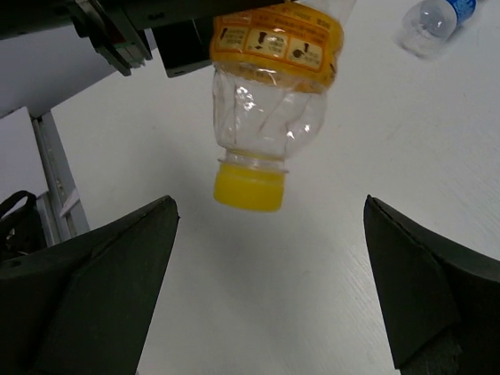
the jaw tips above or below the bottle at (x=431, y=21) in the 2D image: below
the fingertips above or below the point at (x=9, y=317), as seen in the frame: above
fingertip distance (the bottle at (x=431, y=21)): 42.5 centimetres
